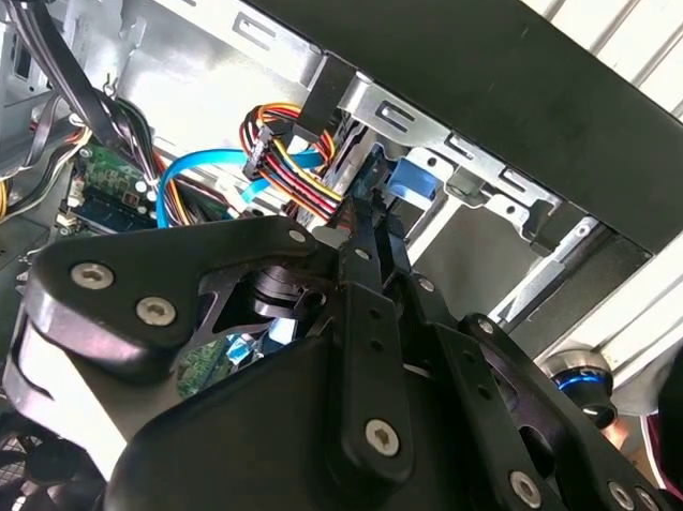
Seen from the camera, point (418, 145) lies at a depth of 0.14 m.
From the lens, point (283, 241) is about 0.11 m away.
Point (283, 241) and point (297, 21) are 0.06 m apart.
The camera's distance to point (297, 21) is greater than its distance to point (565, 430) by 0.02 m.
The image puts point (351, 110) at a depth of 0.13 m.
Point (538, 266) has a depth from the camera of 0.16 m.
Point (242, 390) sits 0.07 m from the camera.
In the real scene, point (538, 266) and point (565, 430) are separated by 0.08 m, point to point.
